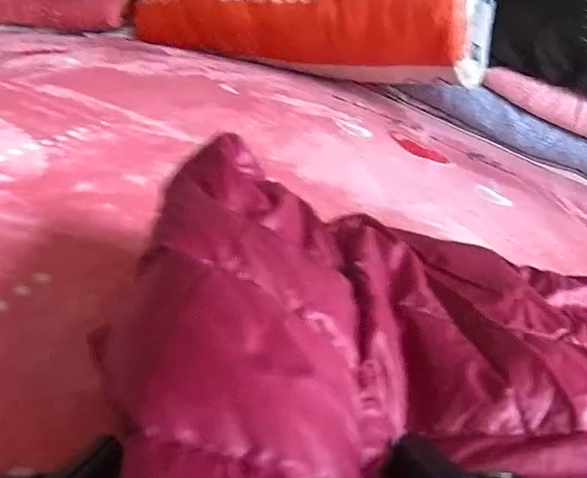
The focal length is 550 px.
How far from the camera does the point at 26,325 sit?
0.219 m

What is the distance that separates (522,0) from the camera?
0.819 metres

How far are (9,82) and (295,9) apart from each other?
41.5 centimetres

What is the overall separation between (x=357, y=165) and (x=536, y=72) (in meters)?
0.466

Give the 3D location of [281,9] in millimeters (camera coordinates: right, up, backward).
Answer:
(-14, 344, -773)

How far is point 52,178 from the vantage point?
0.351 metres

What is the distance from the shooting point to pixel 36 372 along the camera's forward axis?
19.6 centimetres

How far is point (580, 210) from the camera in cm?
66.0

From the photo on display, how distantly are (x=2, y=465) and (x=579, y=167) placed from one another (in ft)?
2.964

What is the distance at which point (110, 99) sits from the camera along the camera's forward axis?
21.49 inches

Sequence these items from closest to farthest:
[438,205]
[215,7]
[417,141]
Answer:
[438,205], [417,141], [215,7]

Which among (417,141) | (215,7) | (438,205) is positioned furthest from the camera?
(215,7)

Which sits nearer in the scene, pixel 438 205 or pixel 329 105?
pixel 438 205

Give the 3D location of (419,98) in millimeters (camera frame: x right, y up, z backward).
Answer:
(203, 230, -852)

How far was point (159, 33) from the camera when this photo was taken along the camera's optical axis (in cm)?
88.1

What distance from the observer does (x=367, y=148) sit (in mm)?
596

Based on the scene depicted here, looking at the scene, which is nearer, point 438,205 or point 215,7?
point 438,205

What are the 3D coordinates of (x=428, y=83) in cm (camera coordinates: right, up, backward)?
(19.8, 23.2, -77.1)

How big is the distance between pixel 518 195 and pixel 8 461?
2.000 feet

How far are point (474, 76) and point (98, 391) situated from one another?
2.353 ft

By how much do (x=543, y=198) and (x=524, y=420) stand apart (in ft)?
1.810

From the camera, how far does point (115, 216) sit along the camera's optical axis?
32.5 cm
